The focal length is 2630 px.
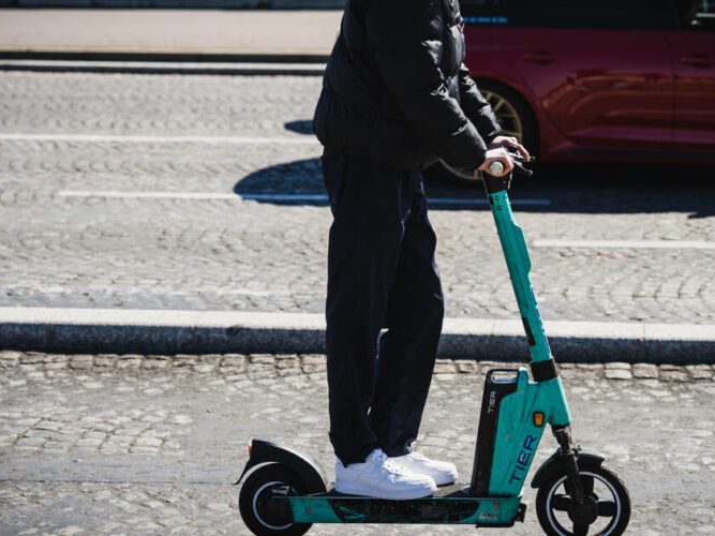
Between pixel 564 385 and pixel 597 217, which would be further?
pixel 597 217

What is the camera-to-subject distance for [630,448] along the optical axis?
990cm

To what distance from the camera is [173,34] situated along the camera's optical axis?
36.4 metres

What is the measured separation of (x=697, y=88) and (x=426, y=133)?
11.7m

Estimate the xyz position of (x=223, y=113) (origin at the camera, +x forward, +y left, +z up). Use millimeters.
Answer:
(25118, 1278, 1477)

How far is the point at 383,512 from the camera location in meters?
8.12

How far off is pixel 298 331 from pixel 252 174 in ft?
26.2

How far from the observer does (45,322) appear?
484 inches

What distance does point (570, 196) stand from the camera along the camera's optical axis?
18803 mm

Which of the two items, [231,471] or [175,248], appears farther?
[175,248]

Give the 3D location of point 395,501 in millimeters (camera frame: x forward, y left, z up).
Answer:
(8124, -116, -719)

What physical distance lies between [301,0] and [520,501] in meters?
36.3

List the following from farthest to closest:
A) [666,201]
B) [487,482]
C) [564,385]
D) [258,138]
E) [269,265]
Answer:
1. [258,138]
2. [666,201]
3. [269,265]
4. [564,385]
5. [487,482]

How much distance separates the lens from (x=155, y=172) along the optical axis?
20104mm

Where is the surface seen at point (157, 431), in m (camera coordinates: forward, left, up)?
(10.32, 0.79, -0.64)

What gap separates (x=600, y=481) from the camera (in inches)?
327

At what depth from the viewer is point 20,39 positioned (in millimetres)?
34904

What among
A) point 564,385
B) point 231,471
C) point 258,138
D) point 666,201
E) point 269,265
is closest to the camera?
point 231,471

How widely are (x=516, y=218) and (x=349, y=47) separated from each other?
973cm

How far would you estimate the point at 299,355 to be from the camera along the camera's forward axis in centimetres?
1211

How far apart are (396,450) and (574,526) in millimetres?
661

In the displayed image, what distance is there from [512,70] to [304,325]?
7.63 m

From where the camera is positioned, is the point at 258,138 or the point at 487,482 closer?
the point at 487,482
